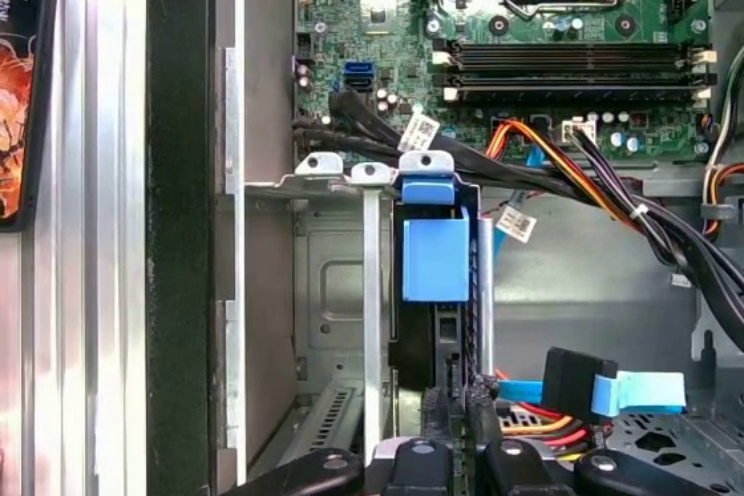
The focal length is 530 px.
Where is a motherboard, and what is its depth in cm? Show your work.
Pixel: (470, 3)
Opposite edges: (298, 21), (710, 21)
Apparent span = 710 - 298 = 412 px
True span ≈ 24.7 cm
Distance = focal length · true span / apparent span = 530 · 24.7 / 412 = 31.8 cm
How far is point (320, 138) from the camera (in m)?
0.268
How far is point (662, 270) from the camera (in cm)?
32.9
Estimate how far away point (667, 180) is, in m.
0.318
